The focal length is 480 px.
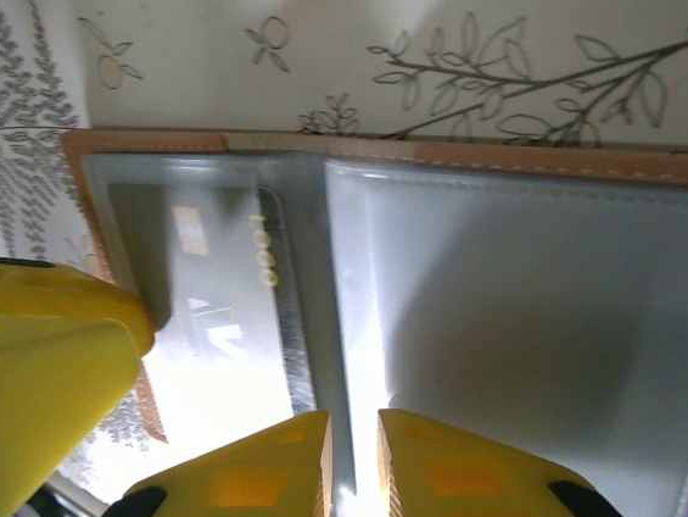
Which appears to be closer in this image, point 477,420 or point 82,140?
point 477,420

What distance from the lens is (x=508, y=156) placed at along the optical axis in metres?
0.072

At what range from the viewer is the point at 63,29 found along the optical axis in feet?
0.384

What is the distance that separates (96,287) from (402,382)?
0.274 feet

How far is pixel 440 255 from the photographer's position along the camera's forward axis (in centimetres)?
8.2

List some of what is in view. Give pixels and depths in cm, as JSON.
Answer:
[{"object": "card", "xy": [218, 290], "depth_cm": 11.4}]

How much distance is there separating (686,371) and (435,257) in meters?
0.041

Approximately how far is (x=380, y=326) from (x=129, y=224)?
7.1cm

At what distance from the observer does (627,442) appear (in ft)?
0.259

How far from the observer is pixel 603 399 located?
7.8cm

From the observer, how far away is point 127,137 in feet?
0.385

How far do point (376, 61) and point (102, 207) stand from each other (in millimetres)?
87

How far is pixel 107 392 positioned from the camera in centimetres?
10.2

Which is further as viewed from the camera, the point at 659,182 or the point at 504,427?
the point at 504,427

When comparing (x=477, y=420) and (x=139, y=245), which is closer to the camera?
(x=477, y=420)

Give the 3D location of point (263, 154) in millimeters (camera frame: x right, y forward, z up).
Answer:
(-16, 95, 21)

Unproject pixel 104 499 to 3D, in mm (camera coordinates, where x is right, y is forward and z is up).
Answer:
(-124, 245, -124)

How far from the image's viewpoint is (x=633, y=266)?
0.223ft
